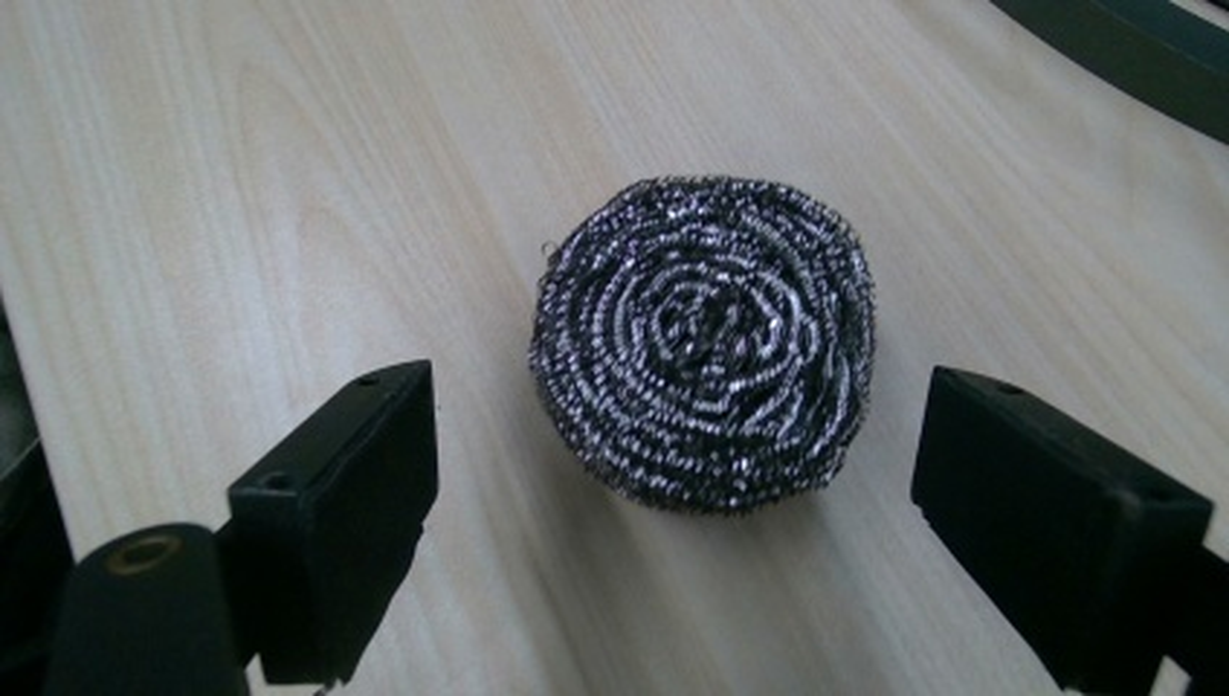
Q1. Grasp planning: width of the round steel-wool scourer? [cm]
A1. 5.5 cm

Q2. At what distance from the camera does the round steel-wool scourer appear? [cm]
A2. 9.7 cm

